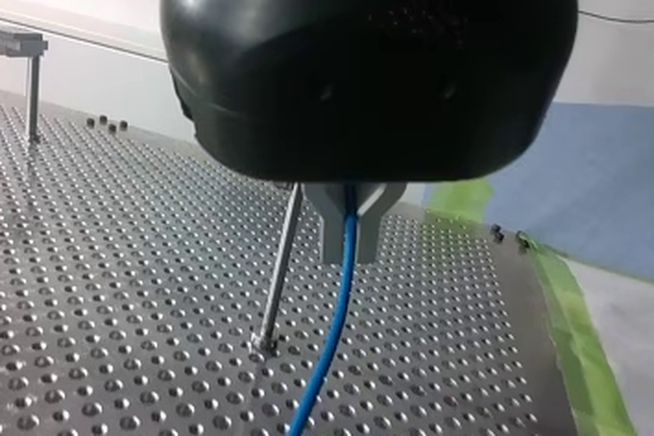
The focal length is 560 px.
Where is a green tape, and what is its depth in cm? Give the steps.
Position in the image: (459, 198)
Edges: (433, 191), (486, 201)
Span in pixels = √((486 - 433)² + (201 - 191)²) = 54 px
Physical span ≈ 6.7 cm
Distance = focal length × physical span / span in pixels = 560 × 6.7 / 54 = 69.5 cm
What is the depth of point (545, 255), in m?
0.657
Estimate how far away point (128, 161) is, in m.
0.626
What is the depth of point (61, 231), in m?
0.442
